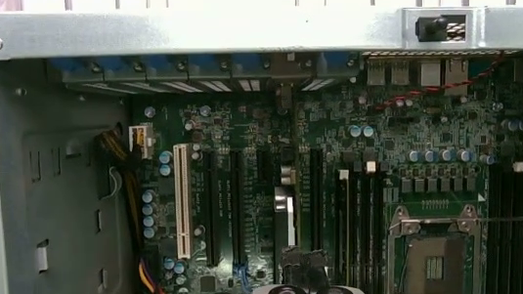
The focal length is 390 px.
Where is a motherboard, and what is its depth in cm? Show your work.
Pixel: (365, 168)
Endpoints: (141, 181), (488, 187)
Size in the image = √((488 − 141)² + (187 − 181)²) = 347 px
True size ≈ 27.3 cm
Distance = focal length × true size ÷ size in the image = 390 × 27.3 ÷ 347 = 30.7 cm
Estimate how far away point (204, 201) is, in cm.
29.7
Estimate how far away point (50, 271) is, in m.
0.183
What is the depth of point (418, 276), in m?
0.307
